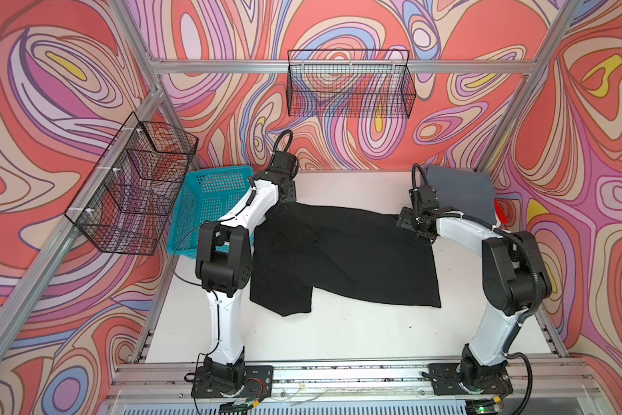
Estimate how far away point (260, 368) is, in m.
0.759
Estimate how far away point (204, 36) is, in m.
0.883
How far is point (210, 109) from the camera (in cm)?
105.8
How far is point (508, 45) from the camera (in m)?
0.914
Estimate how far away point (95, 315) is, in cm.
70.6
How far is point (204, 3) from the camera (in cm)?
81.9
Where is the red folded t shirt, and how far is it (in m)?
(503, 218), 1.058 m
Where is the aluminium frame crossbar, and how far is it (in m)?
(158, 67), 0.911 m
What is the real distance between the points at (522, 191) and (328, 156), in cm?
72.6
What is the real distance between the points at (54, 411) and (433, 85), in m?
1.301
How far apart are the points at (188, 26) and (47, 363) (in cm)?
89.2
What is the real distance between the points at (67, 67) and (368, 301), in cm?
95.2
